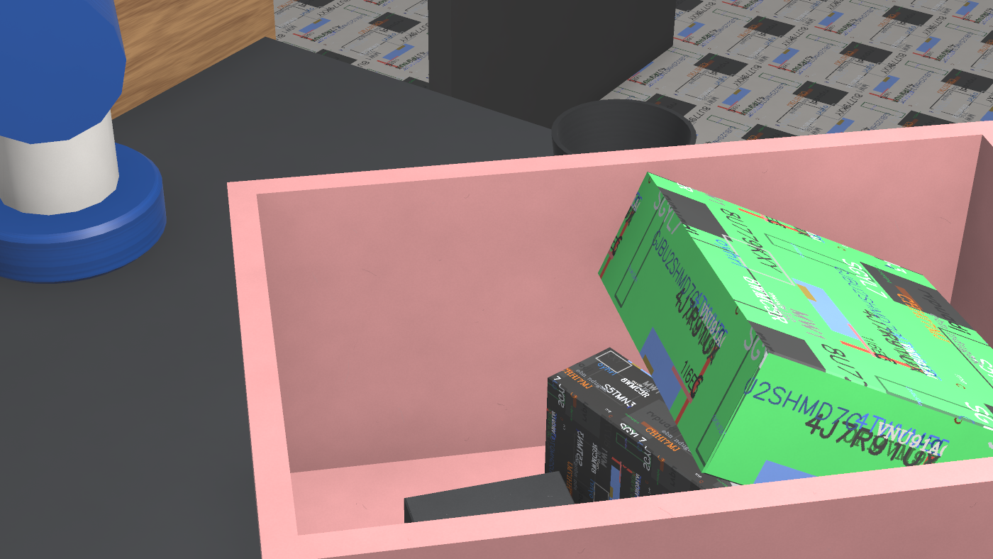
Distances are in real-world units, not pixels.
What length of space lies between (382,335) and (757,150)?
0.669 feet

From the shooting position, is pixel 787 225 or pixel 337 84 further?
pixel 337 84

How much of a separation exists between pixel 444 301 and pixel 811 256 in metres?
0.178

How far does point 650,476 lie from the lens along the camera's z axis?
755 millimetres

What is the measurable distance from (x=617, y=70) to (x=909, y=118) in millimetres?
548

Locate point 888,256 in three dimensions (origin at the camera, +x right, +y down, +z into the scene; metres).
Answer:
(0.200, -0.012, 0.863)

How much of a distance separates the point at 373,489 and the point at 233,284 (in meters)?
0.214

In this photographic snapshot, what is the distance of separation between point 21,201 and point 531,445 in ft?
1.164

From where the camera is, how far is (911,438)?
0.662 metres

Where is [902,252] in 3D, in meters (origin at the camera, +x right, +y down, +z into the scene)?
(0.207, -0.014, 0.863)

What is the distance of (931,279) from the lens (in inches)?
34.50

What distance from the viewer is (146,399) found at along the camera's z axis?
927mm

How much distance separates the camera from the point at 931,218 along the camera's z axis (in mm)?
855

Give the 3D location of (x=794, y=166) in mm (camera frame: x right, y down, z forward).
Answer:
(144, -55, 823)

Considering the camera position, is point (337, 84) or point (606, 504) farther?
point (337, 84)

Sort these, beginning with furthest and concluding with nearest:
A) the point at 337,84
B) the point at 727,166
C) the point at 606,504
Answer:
the point at 337,84 > the point at 727,166 > the point at 606,504

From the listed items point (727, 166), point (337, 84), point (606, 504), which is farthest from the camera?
point (337, 84)

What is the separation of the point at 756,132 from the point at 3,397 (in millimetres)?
2304

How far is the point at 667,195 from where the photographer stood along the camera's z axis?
78.2 centimetres

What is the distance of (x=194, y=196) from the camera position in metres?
1.106

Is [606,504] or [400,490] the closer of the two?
[606,504]

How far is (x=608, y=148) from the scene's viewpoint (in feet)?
3.319

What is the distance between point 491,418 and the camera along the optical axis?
0.875 meters
